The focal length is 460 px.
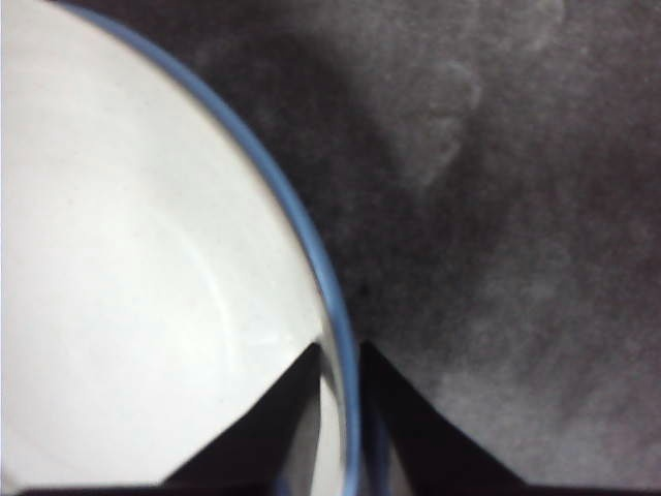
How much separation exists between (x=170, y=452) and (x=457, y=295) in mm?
105

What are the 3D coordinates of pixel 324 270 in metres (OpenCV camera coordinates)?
(-0.004, 0.006, 0.125)

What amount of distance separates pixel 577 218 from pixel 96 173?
133 millimetres

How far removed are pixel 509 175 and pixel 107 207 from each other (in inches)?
4.59

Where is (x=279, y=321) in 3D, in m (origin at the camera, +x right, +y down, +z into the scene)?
(-0.017, 0.021, 0.132)

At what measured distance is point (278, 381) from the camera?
0.099m

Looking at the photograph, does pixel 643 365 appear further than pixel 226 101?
No

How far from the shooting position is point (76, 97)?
13.4 cm

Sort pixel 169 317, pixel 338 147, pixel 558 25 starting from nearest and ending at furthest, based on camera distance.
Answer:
pixel 558 25
pixel 338 147
pixel 169 317

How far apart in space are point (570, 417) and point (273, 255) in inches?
3.40

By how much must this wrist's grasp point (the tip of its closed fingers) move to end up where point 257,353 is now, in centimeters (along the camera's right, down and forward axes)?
(-2.5, 0.2, 1.5)

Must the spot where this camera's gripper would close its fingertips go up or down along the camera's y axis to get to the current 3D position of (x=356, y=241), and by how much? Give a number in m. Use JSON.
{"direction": "up", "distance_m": 0.031}

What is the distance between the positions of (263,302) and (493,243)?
2.54 inches

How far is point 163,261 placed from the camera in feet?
0.471

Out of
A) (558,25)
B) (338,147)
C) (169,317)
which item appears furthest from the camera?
(169,317)

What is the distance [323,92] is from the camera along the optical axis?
11.9 centimetres

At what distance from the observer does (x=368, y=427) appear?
105mm

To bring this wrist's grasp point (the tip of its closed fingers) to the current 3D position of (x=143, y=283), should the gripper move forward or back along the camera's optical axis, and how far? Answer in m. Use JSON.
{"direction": "forward", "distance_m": 0.024}

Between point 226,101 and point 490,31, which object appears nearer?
point 490,31

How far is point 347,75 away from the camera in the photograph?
0.115m

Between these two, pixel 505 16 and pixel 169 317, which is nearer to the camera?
pixel 505 16

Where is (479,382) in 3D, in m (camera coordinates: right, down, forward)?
(0.037, 0.036, 0.123)

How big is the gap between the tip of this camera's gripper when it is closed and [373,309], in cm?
1.6

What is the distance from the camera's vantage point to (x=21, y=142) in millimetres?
144

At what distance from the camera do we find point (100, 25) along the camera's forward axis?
0.424 feet

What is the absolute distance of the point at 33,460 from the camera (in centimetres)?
16.9
